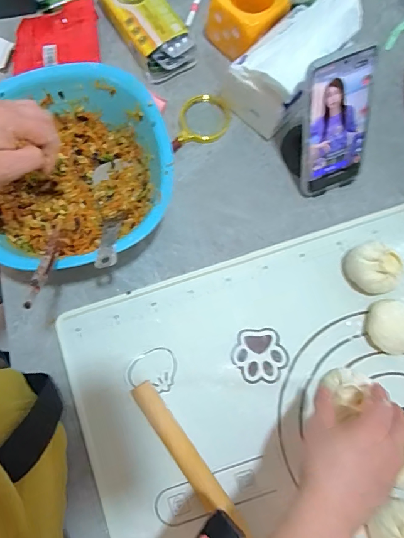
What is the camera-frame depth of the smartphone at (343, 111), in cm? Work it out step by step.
Opposite edges: (344, 54), (327, 190)
Actual span parallel to the image plane ≈ 16.2 cm
Apparent span = √((344 − 327)² + (190 − 54)²) = 137 px
Focal length ≈ 410 px
Depth = focal length × actual span ÷ apparent span = 410 × 16.2 ÷ 137 = 48.5 cm
